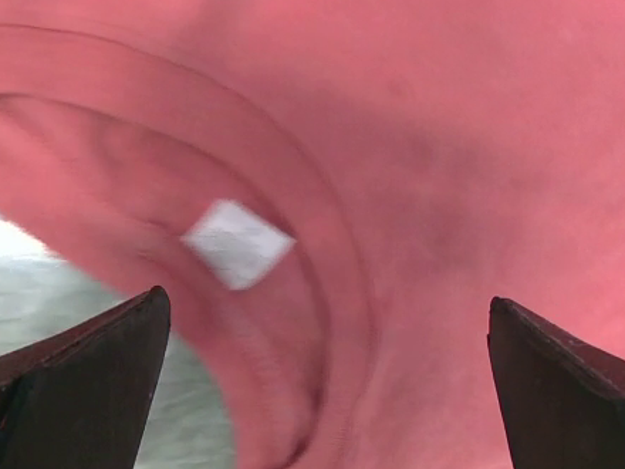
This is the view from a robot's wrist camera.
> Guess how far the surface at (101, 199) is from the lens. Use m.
Approximately 0.181 metres.
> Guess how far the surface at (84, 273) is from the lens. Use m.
Approximately 0.186 metres.
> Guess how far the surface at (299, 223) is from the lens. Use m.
Approximately 0.198 metres.
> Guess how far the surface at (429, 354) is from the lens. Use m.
Approximately 0.227 metres.
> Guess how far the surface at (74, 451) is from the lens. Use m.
Approximately 0.102 metres.
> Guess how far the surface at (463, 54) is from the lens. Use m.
Approximately 0.196 metres.
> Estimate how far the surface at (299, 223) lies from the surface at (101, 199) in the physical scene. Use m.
~0.065 metres
